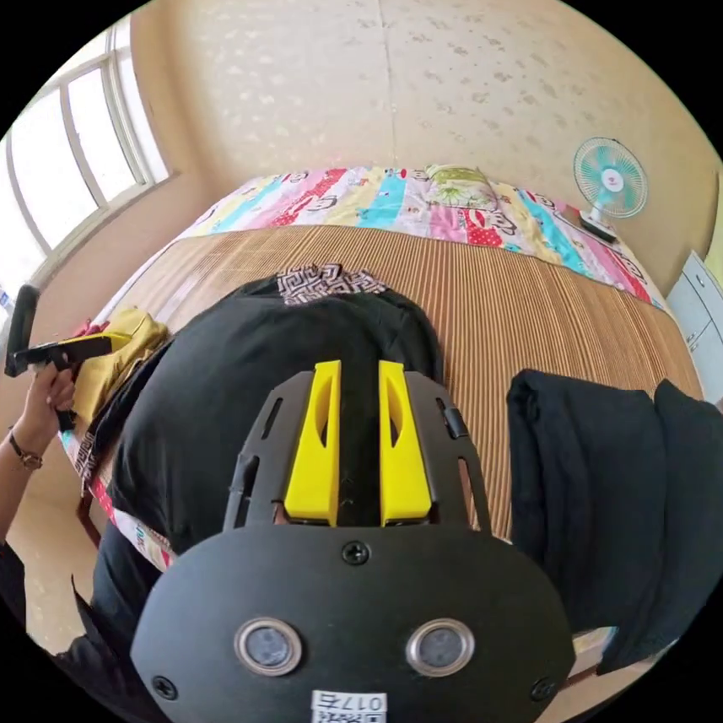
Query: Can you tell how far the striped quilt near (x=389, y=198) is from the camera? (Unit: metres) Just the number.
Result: 0.883
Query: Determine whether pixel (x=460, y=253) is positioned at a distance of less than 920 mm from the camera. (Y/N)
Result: Y
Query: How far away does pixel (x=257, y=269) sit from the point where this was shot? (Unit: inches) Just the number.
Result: 24.5
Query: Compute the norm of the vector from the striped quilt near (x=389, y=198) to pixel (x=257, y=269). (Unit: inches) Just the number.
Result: 26.1
